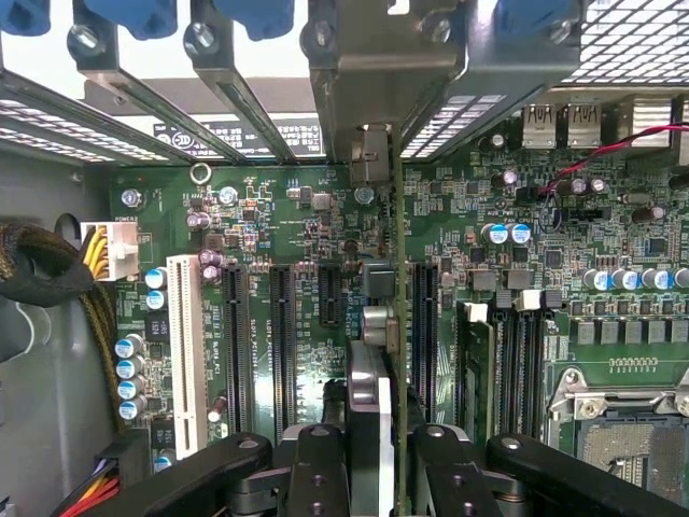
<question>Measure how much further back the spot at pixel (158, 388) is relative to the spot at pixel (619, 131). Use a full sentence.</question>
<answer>Compared with the spot at pixel (619, 131), the spot at pixel (158, 388) is farther from the lens by 2.7cm.</answer>
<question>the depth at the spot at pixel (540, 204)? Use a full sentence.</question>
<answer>The spot at pixel (540, 204) has a depth from the camera of 18.1cm.</answer>
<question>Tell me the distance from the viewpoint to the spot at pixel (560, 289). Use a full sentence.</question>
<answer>From where the picture was taken, the spot at pixel (560, 289) is about 18.5cm away.</answer>
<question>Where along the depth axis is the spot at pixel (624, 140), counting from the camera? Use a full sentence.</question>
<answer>Looking through the camera, the spot at pixel (624, 140) is about 14.3cm away.</answer>
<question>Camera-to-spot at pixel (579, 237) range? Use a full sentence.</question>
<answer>Measured from the camera, the spot at pixel (579, 237) is 18.3cm away.</answer>
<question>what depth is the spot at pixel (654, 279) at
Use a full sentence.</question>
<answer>From the lens, the spot at pixel (654, 279) is about 17.8cm away.</answer>
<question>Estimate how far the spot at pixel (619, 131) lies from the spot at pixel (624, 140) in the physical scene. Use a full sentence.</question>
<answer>The distance separating the spot at pixel (624, 140) and the spot at pixel (619, 131) is roughly 2.1cm.</answer>
